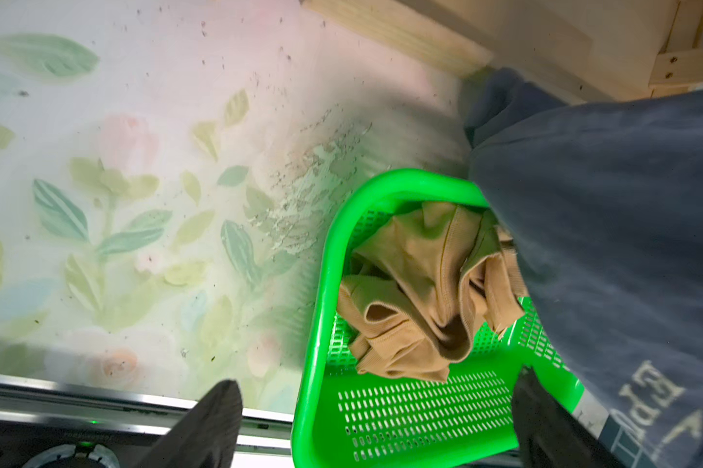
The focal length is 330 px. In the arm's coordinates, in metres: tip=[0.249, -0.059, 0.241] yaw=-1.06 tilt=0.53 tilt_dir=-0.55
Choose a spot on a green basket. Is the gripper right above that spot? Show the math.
Green basket: pixel (367, 420)
Going straight down, the gripper lands at: (258, 204)
Gap right in the image ~ 0.078 m
Gap up in the image ~ -0.201 m
Image right, in the arm's axes = (cos(yaw), sin(yaw)) = (cos(-1.06), sin(-1.06)) = (0.489, -0.872)
Image up, in the arm's axes = (-sin(yaw), cos(yaw)) = (0.872, 0.489)
Move = gap right * image right + gap up * image up = 0.078 * (0.489, -0.872) + (-0.201) * (0.872, 0.489) = (-0.137, -0.166) m
Goal = tip + move = (0.249, -0.059) + (-0.137, -0.166) = (0.112, -0.225) m
Length of the move = sqrt((-0.137)**2 + (-0.166)**2) = 0.215 m
Lined up (within 0.02 m)? 0.215 >= 0.02, so no
